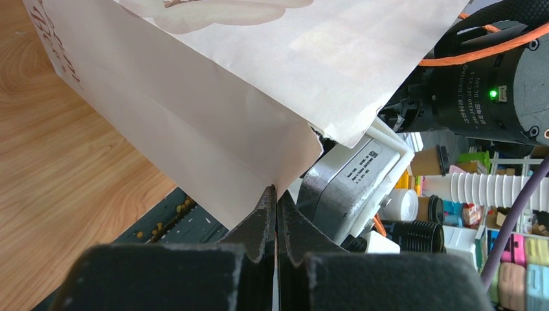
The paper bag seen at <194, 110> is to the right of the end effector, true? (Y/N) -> N
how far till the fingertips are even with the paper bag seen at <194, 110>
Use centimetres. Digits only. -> 3.1
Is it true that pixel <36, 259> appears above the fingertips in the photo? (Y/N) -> N
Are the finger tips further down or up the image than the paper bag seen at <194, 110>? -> down
